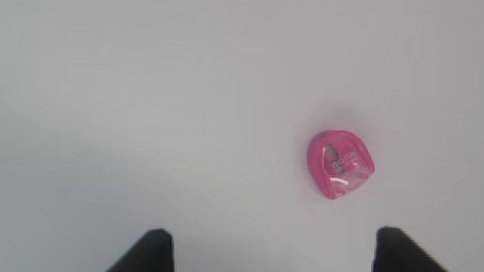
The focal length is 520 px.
Operator: Report the depth value at the pink sharpener at (339,157). No need to be exact. Say it as you would aloud.
Robot: three hundred twenty-four millimetres
Operator: The pink sharpener at (339,157) — how wide is it in reality? No need to be exact. Say it as you would aloud.
Robot: thirty-eight millimetres
